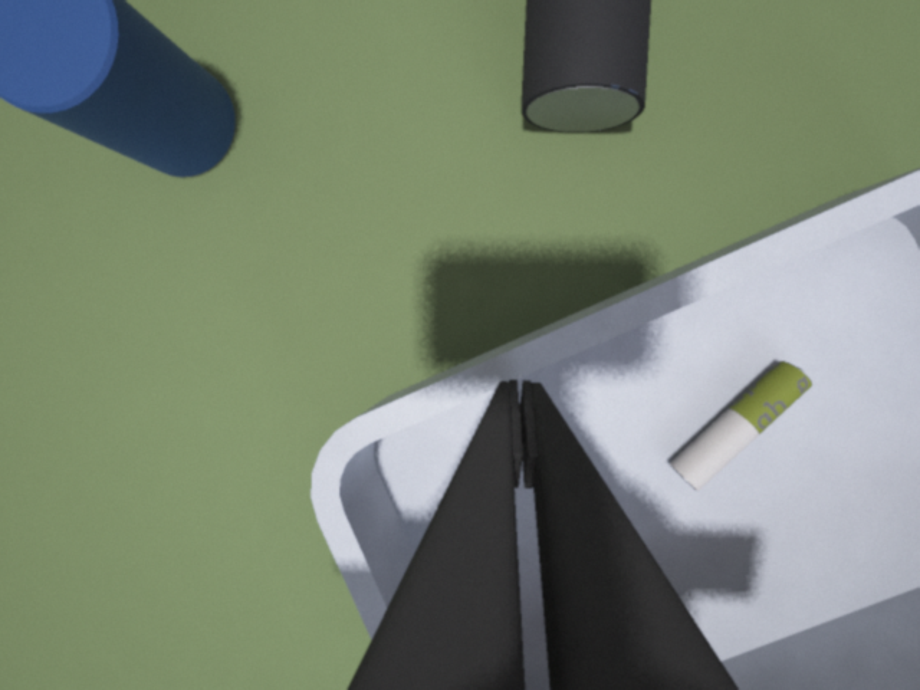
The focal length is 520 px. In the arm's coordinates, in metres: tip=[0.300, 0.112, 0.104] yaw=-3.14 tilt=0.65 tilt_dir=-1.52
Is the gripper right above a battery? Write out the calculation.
Battery: at (741, 424)
Going straight down, the gripper lands at: (512, 375)
Gap right in the image ≈ 0.064 m
Gap up in the image ≈ -0.010 m
Image right, in the arm's axes = (cos(yaw), sin(yaw)) = (cos(-3.14), sin(-3.14)) = (-1.000, -0.002)
Image up, in the arm's axes = (-sin(yaw), cos(yaw)) = (0.002, -1.000)
Move = gap right × image right + gap up × image up = 0.064 × (-1.000, -0.002) + (-0.010) × (0.002, -1.000) = (-0.064, 0.010) m
Target = tip + move = (0.300, 0.112) + (-0.064, 0.010) = (0.236, 0.122) m
Length of the move = √((-0.064)² + 0.010²) = 0.065 m
Lined up (within 0.02 m)? 0.065 ≥ 0.02, so no
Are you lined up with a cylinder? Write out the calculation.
Cylinder: at (114, 82)
Going straight down, the gripper lands at: (512, 375)
Gap right in the image ≈ -0.092 m
Gap up in the image ≈ 0.068 m
Image right, in the arm's axes = (cos(yaw), sin(yaw)) = (cos(-3.14), sin(-3.14)) = (-1.000, -0.002)
Image up, in the arm's axes = (-sin(yaw), cos(yaw)) = (0.002, -1.000)
Move = gap right × image right + gap up × image up = -0.092 × (-1.000, -0.002) + 0.068 × (0.002, -1.000) = (0.092, -0.068) m
Target = tip + move = (0.300, 0.112) + (0.092, -0.068) = (0.392, 0.044) m
Length of the move = √(0.092² + (-0.068)²) = 0.114 m
Lined up (within 0.02 m)? 0.114 ≥ 0.02, so no
